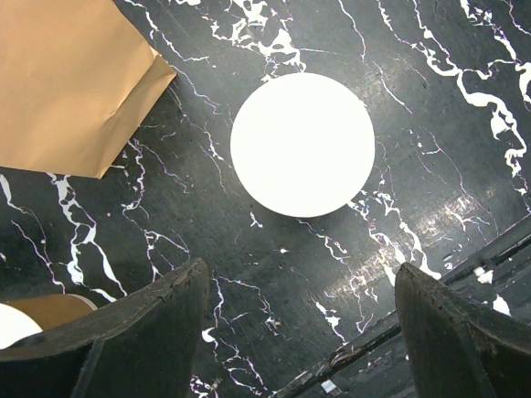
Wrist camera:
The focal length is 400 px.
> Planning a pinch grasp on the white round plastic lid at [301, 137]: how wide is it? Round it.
9 cm
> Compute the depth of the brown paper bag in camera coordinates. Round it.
21 cm
